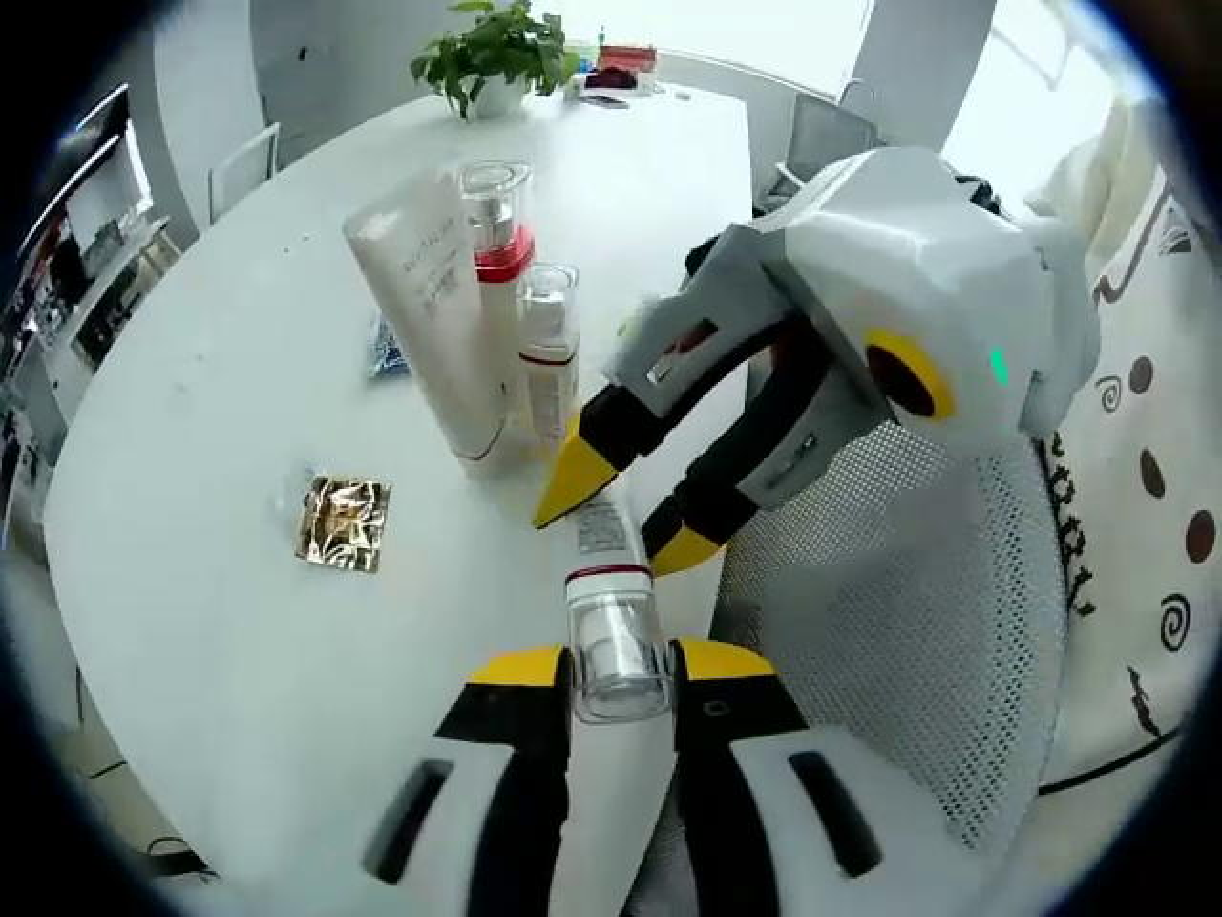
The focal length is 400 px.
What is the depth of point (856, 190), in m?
0.062
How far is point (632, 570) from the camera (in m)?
0.125
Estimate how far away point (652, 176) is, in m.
0.502
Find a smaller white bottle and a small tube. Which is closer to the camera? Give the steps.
Smaller white bottle: pixel (548, 335), depth ~ 18.1 cm
Small tube: pixel (617, 644), depth ~ 10.4 cm
Depths: 10.4 < 18.1
Answer: small tube
